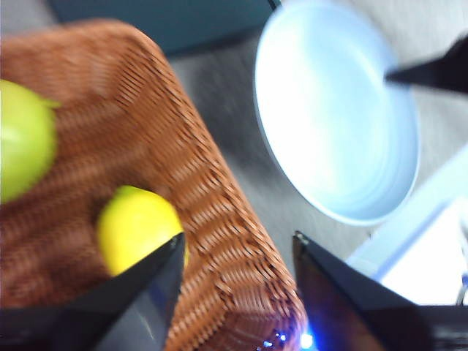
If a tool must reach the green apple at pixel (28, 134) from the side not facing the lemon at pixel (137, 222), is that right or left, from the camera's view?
left
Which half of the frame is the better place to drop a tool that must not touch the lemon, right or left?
right
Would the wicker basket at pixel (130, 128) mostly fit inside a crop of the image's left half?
yes
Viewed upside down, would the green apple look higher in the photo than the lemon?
no
